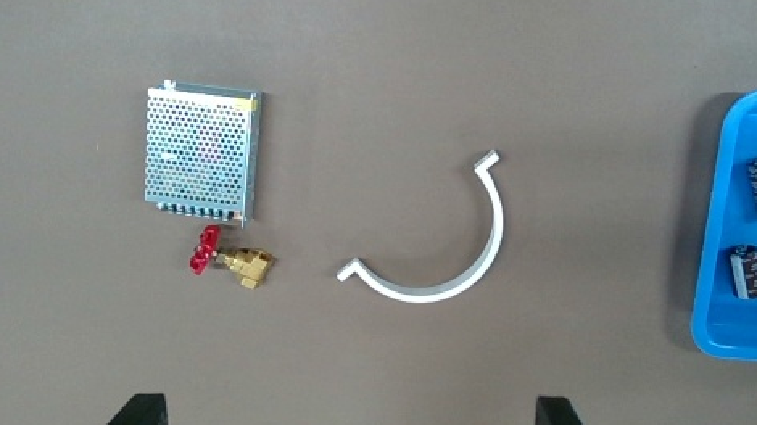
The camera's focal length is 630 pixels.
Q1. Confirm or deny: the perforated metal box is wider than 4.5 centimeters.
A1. Yep.

